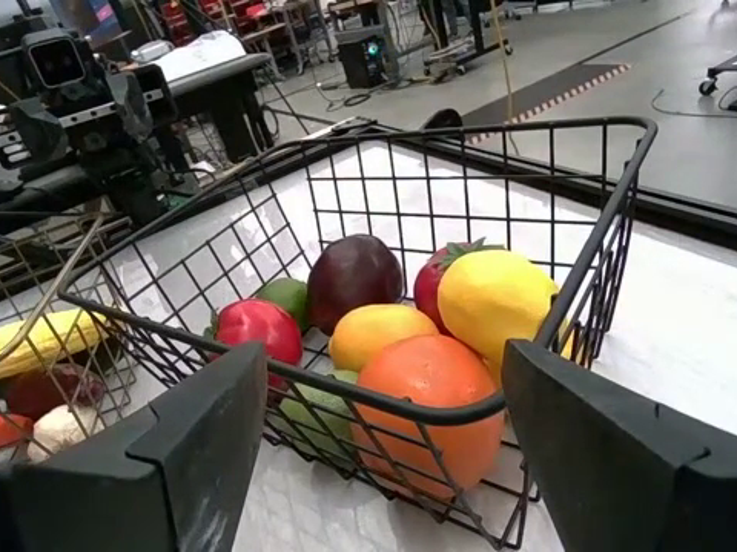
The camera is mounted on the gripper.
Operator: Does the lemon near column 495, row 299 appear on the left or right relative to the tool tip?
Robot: Right.
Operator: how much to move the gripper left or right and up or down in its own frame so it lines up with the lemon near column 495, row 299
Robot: Right by 0.062 m and down by 0.035 m.
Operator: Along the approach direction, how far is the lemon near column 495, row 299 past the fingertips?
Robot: 0.117 m.
